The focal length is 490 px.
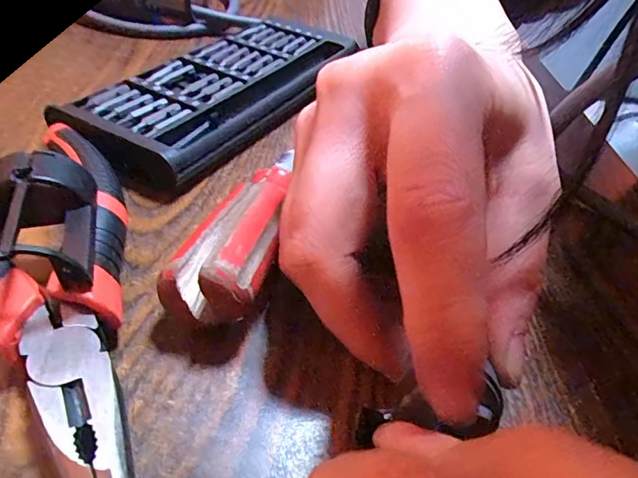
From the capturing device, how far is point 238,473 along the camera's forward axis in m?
0.112

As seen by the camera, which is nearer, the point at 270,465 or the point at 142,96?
the point at 270,465

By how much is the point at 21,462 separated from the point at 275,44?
0.736 ft

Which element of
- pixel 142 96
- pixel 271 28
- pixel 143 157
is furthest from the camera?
pixel 271 28

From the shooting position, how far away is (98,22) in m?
0.282

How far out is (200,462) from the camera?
11.3 cm

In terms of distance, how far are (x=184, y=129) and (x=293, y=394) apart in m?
0.117

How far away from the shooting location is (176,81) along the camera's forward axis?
8.78 inches

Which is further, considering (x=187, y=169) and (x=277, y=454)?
(x=187, y=169)

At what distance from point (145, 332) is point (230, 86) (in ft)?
0.414

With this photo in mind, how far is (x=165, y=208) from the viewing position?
177mm

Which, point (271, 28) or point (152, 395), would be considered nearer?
point (152, 395)

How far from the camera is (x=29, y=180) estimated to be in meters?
0.130

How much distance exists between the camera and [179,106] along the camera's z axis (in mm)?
202

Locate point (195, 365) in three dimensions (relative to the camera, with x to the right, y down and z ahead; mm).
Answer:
(-33, 34, 132)

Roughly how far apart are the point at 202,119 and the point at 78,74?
0.133 metres

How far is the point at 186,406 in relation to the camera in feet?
0.402

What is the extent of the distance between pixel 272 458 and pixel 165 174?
106 mm

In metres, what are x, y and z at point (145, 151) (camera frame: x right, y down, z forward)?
(-0.061, -0.031, 0.174)

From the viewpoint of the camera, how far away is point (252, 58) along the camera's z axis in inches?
9.78

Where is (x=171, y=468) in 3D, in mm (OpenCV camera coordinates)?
(-33, 52, 111)

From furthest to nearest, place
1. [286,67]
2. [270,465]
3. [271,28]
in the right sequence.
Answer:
1. [271,28]
2. [286,67]
3. [270,465]

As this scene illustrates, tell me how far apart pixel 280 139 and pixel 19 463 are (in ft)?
0.507
